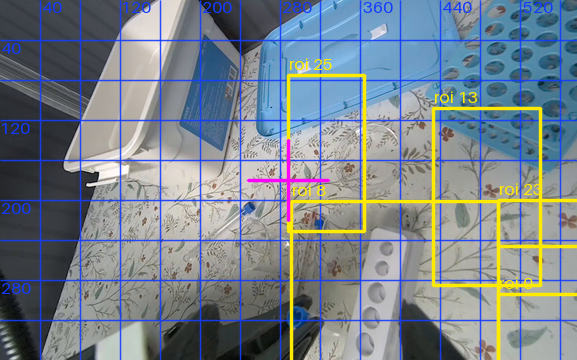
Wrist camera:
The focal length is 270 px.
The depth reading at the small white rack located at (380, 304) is 26 cm.
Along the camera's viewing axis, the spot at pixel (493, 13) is 27 cm out.
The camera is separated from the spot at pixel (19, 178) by 73 cm.
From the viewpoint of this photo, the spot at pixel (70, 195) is 81 cm away.
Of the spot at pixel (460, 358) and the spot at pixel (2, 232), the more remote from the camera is the spot at pixel (2, 232).
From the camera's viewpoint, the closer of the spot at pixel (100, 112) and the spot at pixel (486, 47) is the spot at pixel (486, 47).
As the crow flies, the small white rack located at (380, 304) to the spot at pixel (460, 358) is 21 cm.
